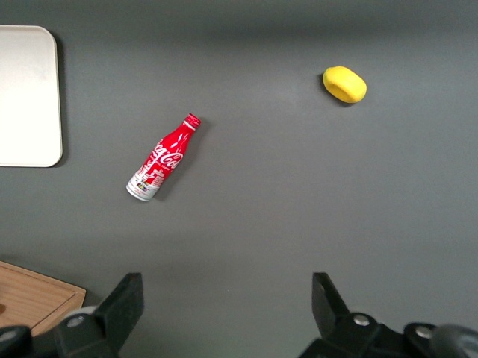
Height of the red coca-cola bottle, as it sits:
0.043 metres
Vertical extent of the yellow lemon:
0.061 metres
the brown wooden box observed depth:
0.588 metres
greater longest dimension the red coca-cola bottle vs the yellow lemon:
the red coca-cola bottle
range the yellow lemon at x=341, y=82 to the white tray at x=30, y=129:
0.628 metres
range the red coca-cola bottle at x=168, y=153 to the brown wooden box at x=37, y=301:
0.415 metres
